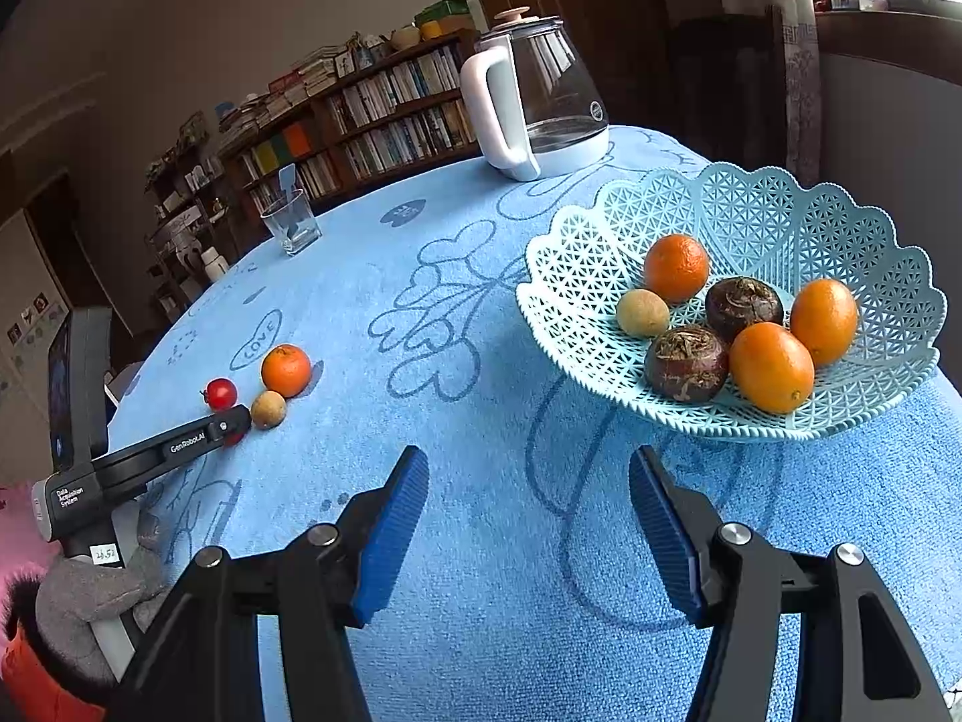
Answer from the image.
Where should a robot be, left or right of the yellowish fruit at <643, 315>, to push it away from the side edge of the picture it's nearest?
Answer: right
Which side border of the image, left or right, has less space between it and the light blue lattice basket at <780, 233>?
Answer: right
